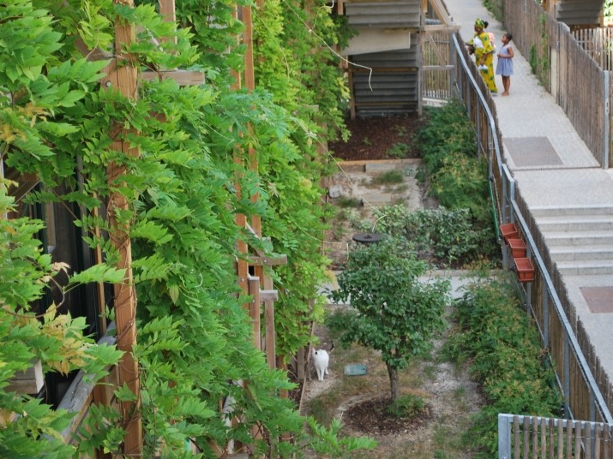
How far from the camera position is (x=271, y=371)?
7.16 m

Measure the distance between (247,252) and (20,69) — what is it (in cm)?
560

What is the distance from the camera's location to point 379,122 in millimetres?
27210

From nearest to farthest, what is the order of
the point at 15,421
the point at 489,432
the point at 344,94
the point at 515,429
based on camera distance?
the point at 15,421
the point at 515,429
the point at 489,432
the point at 344,94

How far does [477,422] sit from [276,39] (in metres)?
5.15

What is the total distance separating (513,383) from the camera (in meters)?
13.5

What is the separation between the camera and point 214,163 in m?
6.96

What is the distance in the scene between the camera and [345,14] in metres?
22.9

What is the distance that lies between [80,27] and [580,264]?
554 inches

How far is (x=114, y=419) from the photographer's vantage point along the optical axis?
542cm

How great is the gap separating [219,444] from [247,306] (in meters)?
2.55

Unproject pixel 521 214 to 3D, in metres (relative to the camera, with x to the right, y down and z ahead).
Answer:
(3.43, -0.24, 17.70)

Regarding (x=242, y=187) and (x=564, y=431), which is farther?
(x=564, y=431)

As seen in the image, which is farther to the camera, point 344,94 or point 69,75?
point 344,94

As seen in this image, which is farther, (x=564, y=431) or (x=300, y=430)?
(x=564, y=431)

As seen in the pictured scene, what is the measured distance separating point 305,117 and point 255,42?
2282 mm

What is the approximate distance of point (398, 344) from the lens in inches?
552

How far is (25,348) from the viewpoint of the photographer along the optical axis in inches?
156

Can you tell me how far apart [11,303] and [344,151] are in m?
21.6

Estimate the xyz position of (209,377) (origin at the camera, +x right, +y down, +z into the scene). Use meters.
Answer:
(-0.52, 0.80, 6.01)

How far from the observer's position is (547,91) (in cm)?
2611

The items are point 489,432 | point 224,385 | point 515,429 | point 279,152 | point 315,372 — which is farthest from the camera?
point 315,372

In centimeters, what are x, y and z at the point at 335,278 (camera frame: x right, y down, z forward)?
(44, 74, 1665)
